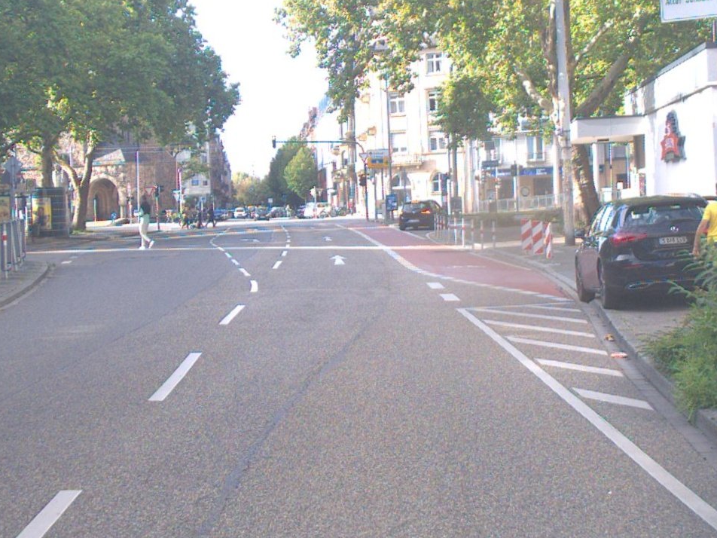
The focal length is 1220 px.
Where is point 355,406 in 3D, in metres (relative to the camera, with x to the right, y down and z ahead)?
(-0.02, 0.98, 9.20)

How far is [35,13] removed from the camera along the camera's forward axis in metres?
54.8

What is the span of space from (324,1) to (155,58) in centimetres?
2125

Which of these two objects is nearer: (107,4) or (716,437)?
(716,437)

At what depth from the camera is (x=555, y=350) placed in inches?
494

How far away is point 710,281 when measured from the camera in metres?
9.12

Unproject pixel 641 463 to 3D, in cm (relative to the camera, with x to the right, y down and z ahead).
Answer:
(165, 108, 713)

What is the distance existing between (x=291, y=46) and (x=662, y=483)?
4066 centimetres

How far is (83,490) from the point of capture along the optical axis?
6674 mm

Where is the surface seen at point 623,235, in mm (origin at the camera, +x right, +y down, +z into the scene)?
(3400, -407, 15572)

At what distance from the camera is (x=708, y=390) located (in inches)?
334

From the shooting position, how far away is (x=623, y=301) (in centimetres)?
1583

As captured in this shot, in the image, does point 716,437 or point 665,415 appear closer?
point 716,437

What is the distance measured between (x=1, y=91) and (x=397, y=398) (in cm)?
4851

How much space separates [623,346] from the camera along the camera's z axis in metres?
12.8

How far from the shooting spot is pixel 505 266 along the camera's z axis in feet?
91.1

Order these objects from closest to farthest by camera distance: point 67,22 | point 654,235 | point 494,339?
point 494,339 < point 654,235 < point 67,22

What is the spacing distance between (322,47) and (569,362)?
116 feet

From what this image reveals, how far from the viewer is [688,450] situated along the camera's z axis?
24.5 ft

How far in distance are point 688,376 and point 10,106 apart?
4843cm

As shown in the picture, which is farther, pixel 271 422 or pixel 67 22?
pixel 67 22

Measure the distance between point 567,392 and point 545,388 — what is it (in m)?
0.31

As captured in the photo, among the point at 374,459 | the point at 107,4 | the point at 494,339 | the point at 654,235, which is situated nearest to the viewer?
the point at 374,459
